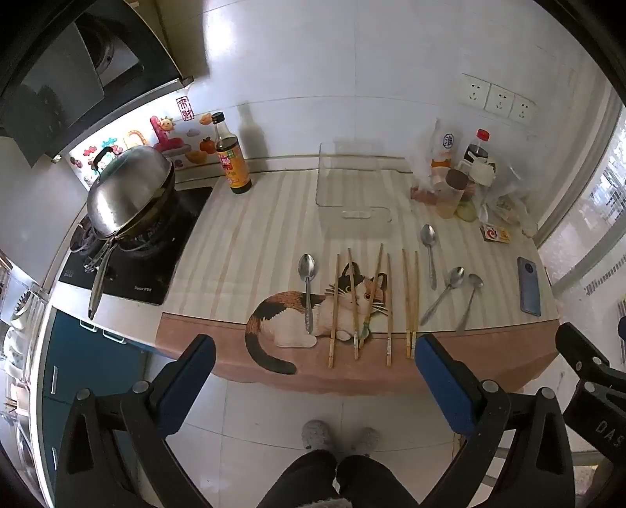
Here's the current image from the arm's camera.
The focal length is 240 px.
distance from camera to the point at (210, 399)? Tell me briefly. Estimated at 98.9 cm.
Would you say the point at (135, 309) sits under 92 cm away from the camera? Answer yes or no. Yes
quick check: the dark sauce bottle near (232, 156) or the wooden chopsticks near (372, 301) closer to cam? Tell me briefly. The wooden chopsticks, by the look of it.
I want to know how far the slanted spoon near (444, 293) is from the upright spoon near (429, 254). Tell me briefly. ~9.5 cm
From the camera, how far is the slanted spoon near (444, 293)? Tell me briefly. 42.9 cm, roughly.
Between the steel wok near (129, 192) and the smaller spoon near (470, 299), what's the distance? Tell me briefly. 77.2 cm or so.
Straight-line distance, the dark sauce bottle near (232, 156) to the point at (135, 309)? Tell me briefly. About 44.5 cm, straight-line.
